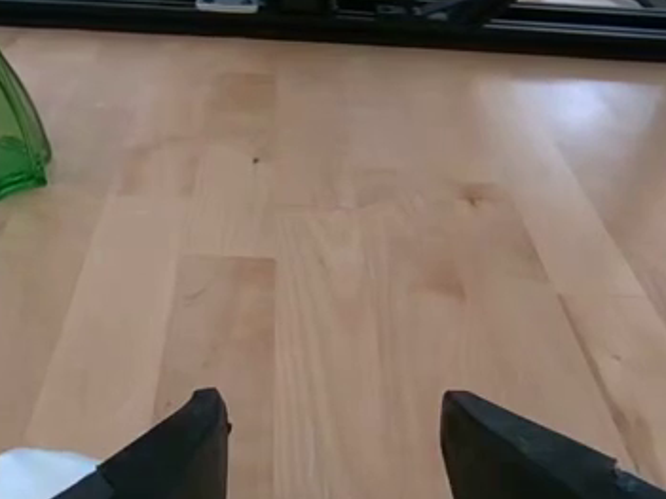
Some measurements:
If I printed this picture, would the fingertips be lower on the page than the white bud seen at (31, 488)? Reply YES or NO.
NO
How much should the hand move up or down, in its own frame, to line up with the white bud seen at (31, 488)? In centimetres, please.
down 4 centimetres
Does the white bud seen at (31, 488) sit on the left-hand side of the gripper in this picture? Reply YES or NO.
YES
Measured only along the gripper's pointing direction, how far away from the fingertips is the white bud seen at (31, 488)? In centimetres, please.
approx. 4 centimetres
